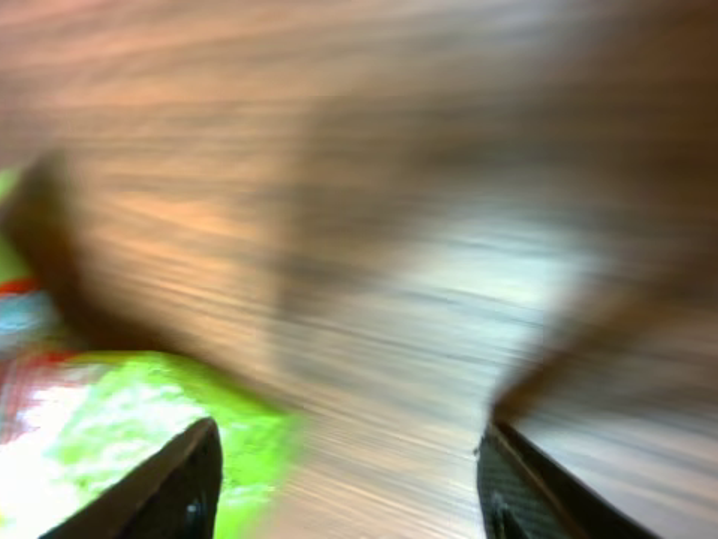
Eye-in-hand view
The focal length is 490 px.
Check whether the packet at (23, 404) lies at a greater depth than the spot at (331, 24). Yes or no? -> Yes
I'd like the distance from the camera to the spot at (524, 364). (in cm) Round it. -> Close to 9 centimeters.
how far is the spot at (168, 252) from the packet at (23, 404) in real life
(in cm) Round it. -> Close to 5 centimeters.
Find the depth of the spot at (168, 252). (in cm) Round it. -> 11 centimeters.
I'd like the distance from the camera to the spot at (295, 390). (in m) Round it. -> 0.12 meters from the camera.
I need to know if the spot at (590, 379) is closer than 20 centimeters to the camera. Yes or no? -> Yes
